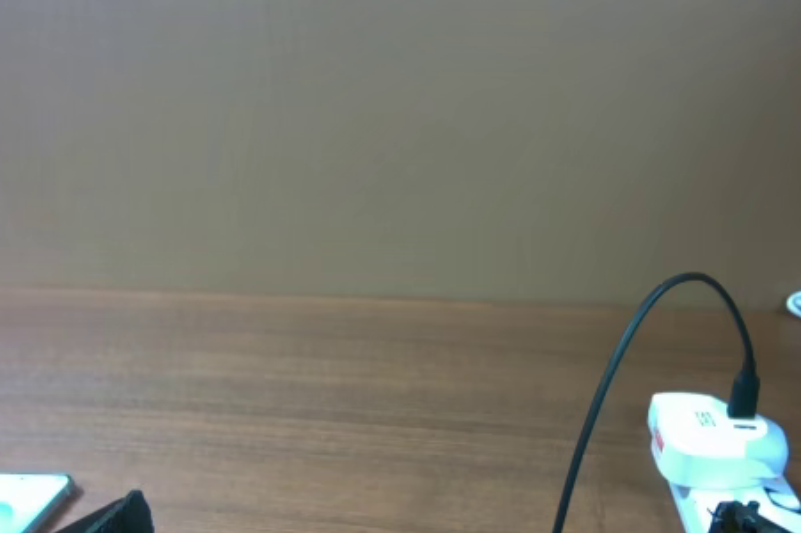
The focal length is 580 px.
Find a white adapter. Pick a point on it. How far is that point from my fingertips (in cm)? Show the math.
Where the fingertips would meet: at (428, 529), depth ~ 9.5 cm
White adapter: at (716, 452), depth ~ 32.1 cm
Forward = object depth - fingertip depth = 32.1 - 9.5 = 22.6 cm
Right of the fingertips ~ 16.1 cm
Down from the fingertips ~ 4.0 cm
Straight-line distance = sqrt(forward**2 + right**2 + down**2) = sqrt(22.6**2 + 16.1**2 + 4.0**2) = 28.0 cm
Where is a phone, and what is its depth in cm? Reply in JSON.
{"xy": [2, 505], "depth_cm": 34.9}
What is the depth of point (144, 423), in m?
0.44
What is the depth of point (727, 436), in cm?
32.6
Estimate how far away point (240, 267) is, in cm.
65.3
